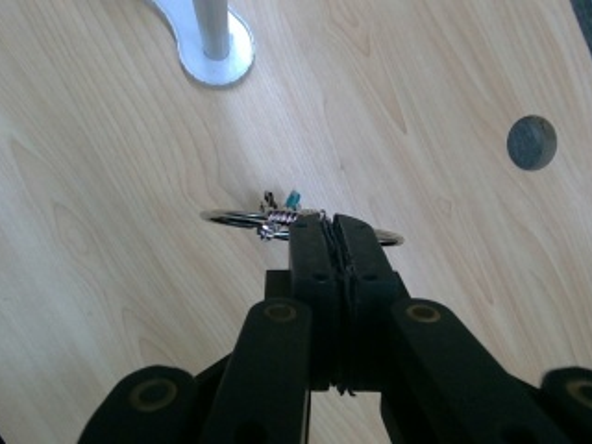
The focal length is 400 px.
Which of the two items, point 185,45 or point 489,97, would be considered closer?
point 185,45

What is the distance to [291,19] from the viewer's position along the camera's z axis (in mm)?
330

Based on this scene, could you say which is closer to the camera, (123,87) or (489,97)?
(123,87)

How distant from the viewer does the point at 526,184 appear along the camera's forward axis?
37.4cm

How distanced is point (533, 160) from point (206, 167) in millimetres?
302

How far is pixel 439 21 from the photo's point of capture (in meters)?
0.348

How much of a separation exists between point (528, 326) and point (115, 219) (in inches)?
15.31

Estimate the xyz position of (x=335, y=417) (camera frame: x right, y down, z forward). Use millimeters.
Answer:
(37, 180, 369)

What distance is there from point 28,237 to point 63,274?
0.128 ft

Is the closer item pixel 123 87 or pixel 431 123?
pixel 123 87

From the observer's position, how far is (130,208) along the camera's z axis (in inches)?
12.69

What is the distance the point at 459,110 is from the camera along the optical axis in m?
0.358

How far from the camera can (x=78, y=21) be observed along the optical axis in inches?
12.06

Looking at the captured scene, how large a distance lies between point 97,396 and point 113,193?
0.561 feet

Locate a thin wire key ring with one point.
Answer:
(243, 219)

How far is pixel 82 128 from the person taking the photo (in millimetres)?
312

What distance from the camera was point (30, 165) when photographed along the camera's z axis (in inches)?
12.15

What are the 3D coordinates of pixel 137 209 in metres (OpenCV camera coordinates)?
(-0.128, -0.010, 0.323)
